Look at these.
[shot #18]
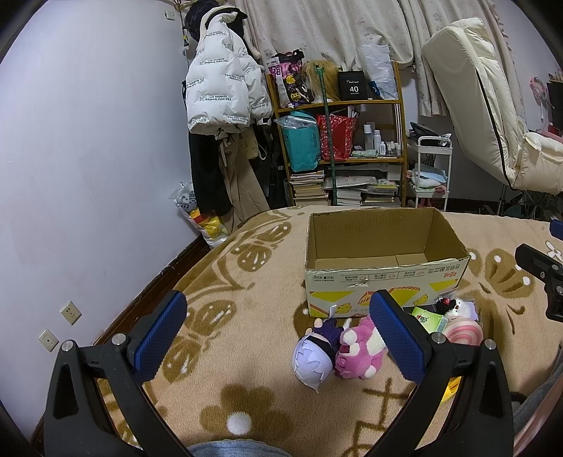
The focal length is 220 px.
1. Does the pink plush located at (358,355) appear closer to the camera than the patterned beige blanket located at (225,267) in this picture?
yes
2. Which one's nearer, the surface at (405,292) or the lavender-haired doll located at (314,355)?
the lavender-haired doll located at (314,355)
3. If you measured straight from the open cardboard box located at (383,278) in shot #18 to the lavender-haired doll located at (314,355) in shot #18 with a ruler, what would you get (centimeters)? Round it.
13cm
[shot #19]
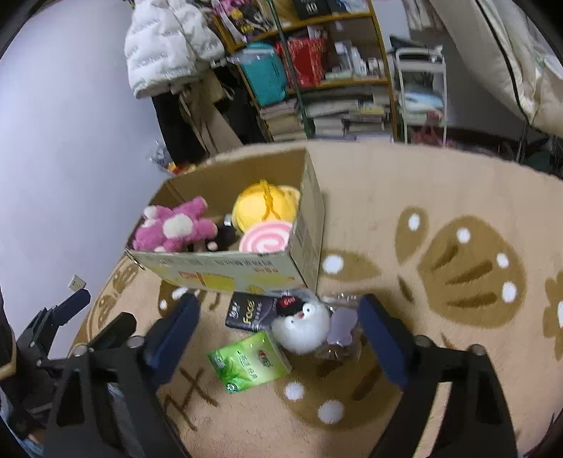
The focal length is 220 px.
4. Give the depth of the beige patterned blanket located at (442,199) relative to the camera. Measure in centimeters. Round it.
27cm
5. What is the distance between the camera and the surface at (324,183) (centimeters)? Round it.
37cm
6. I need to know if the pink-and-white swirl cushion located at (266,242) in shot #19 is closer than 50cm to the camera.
yes
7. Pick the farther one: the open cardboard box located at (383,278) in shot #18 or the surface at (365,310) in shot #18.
the surface at (365,310) in shot #18
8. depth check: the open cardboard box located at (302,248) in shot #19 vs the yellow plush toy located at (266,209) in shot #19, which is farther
the yellow plush toy
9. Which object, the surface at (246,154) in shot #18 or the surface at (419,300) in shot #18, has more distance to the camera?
the surface at (246,154) in shot #18
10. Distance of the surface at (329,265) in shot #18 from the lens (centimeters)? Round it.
41cm
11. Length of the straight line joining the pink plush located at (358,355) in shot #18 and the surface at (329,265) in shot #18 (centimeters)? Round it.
20cm
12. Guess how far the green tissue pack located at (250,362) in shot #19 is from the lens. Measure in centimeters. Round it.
19cm
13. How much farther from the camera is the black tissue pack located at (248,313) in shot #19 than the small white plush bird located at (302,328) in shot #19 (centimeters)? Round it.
4cm
